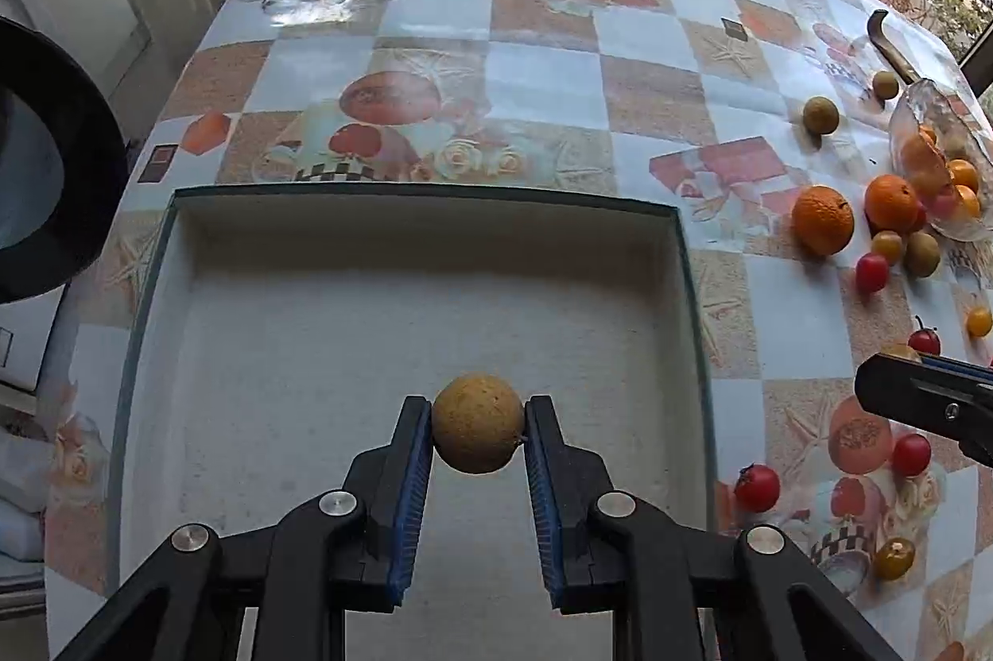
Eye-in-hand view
> Judging sizes from this photo as if everything were the same distance away, would you underestimate or overestimate the size of the red tomato seen at (758,482) relative to the brown fruit seen at (475,414)?
Underestimate
> Which way does the brown fruit seen at (475,414) slide in the picture if it's pulled toward the red tomato seen at (758,482), right or left?
Right
> Suppose the brown fruit seen at (475,414) and the red tomato seen at (758,482) were aligned directly in front of the lens, one behind the other. Which would be hidden, the brown fruit seen at (475,414) or the red tomato seen at (758,482)?
The red tomato
> If the red tomato seen at (758,482) rolls and bumps the brown fruit seen at (475,414), does the brown fruit seen at (475,414) get pushed right or left as the camera sees it?
Left
